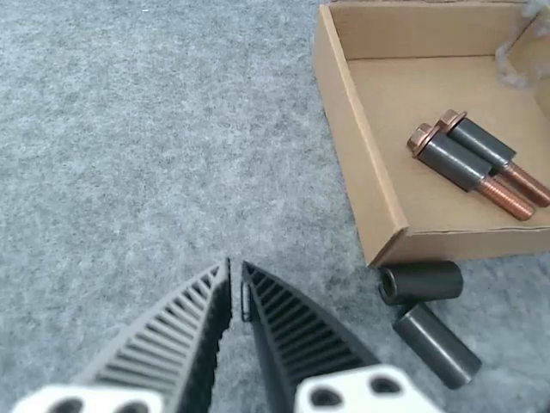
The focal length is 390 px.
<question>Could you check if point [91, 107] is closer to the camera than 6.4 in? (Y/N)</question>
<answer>N</answer>
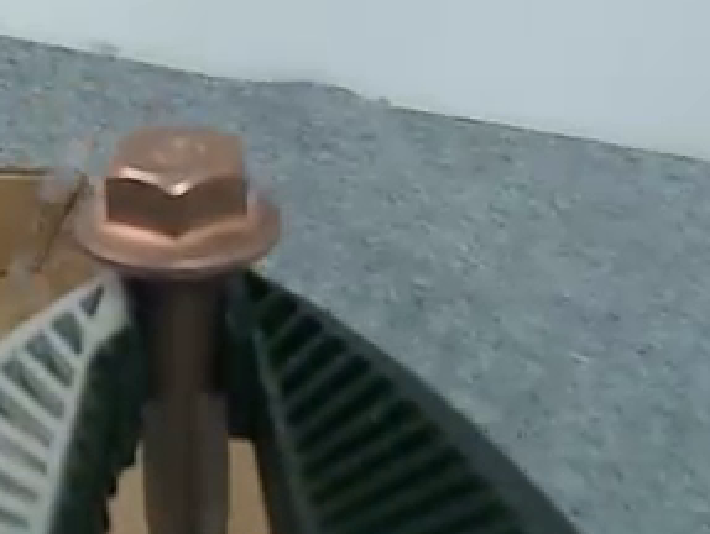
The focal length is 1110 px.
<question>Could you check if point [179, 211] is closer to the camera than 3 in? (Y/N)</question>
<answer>N</answer>
